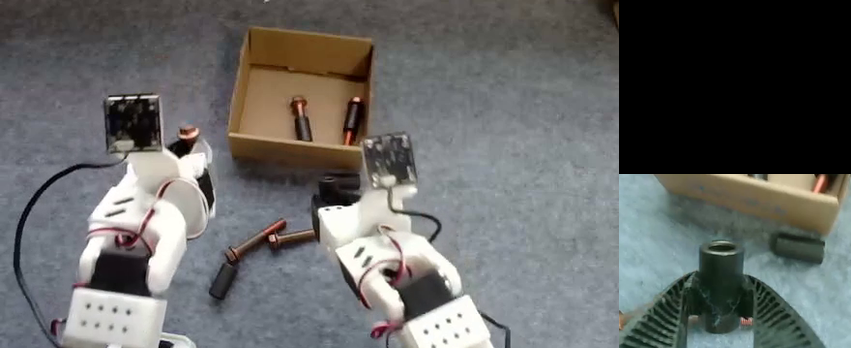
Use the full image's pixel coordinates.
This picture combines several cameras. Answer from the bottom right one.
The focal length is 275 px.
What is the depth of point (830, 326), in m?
0.19
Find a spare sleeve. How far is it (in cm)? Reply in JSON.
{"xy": [798, 247], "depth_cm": 20.1}
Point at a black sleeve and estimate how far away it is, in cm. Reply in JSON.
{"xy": [721, 258], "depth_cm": 10.3}
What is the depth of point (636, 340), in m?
0.08
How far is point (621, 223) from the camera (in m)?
0.26
